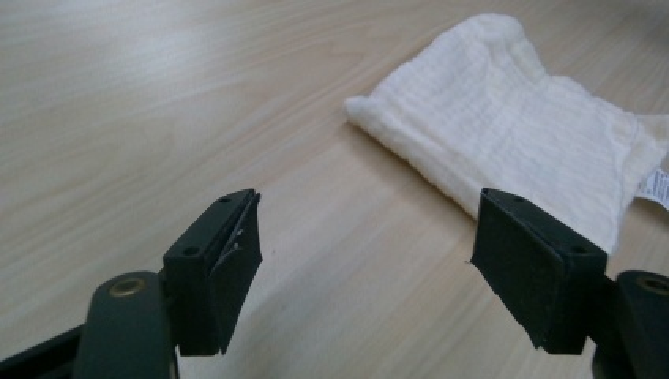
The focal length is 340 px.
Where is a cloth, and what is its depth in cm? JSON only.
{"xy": [496, 125], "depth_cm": 19.1}
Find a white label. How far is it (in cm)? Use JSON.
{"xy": [654, 188], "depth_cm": 20.0}
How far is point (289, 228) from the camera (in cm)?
15.6
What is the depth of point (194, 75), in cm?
19.9
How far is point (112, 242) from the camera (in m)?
0.14
